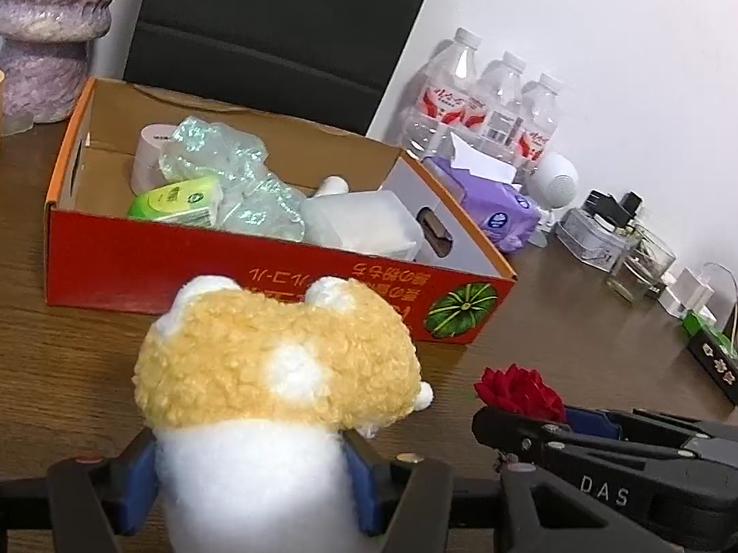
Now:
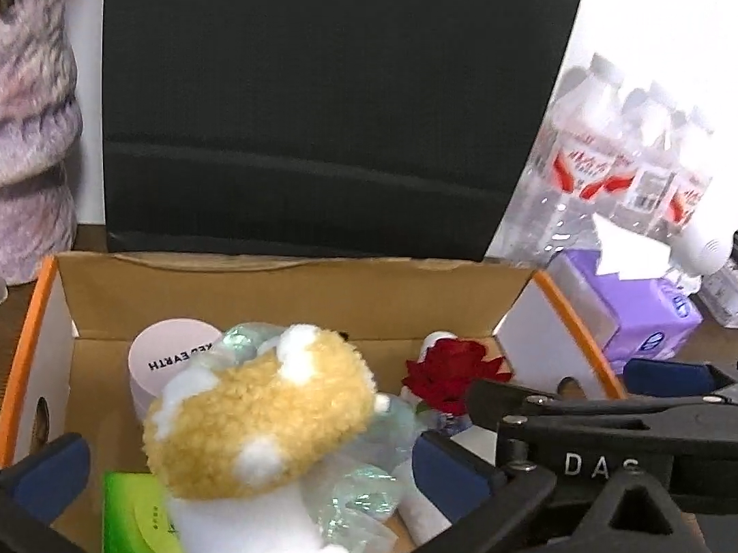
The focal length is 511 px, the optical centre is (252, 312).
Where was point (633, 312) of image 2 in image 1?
[478, 190]
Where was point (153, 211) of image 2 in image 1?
[157, 70]
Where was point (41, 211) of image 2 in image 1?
[72, 72]
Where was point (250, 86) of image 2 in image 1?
[232, 1]
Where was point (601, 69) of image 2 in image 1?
[462, 37]
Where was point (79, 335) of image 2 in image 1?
[89, 145]
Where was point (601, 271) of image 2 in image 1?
[455, 166]
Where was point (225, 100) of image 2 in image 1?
[216, 7]
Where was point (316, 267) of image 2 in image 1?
[255, 115]
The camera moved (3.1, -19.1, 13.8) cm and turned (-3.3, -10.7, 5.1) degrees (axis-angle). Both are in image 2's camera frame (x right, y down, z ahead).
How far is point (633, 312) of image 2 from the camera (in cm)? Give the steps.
Same point in image 1: (478, 190)
Lens distortion: too large to triangulate
Estimated depth ≈ 31.9 cm
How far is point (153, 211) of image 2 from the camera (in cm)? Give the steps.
Same point in image 1: (157, 70)
Lens distortion: too large to triangulate
Estimated depth ≈ 30.6 cm
